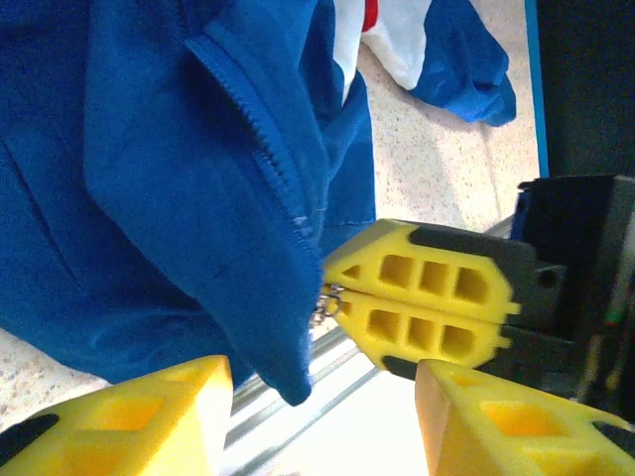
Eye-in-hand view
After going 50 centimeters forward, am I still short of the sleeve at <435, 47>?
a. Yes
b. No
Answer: b.
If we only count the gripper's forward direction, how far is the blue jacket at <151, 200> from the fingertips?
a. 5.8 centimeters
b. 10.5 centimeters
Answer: a.
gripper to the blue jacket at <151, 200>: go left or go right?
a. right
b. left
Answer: b.
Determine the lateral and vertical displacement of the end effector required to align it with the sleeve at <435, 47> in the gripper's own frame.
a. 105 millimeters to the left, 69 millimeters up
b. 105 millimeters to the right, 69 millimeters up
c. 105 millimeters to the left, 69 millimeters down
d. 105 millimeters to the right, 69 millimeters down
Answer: b.
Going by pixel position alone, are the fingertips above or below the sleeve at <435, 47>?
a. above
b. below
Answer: b.
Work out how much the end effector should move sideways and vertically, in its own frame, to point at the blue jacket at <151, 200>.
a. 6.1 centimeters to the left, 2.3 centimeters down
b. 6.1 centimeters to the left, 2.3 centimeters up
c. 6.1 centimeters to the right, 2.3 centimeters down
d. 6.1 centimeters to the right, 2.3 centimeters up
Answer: b.
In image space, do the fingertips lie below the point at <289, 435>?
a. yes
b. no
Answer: b.
